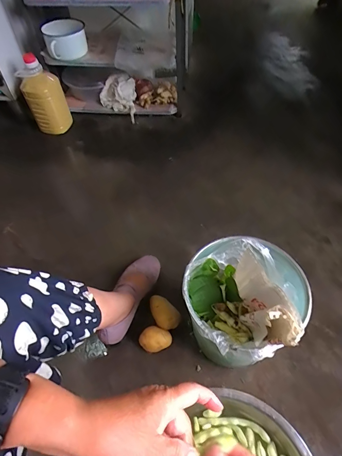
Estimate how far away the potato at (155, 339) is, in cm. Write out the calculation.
Endpoints: (138, 339), (172, 339)
Actual span ≈ 7.4 cm
Span in the image = 172 − 138 = 34 px
Focal length ≈ 300 px
Depth = focal length × actual span / span in the image = 300 × 7.4 / 34 = 65.3 cm
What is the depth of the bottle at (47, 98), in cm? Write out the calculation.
Endpoints: (24, 53), (63, 134)
Actual span ≈ 30.0 cm
Span in the image = √((63 − 24)² + (134 − 53)²) = 90 px
Depth = focal length × actual span / span in the image = 300 × 30.0 / 90 = 100.0 cm
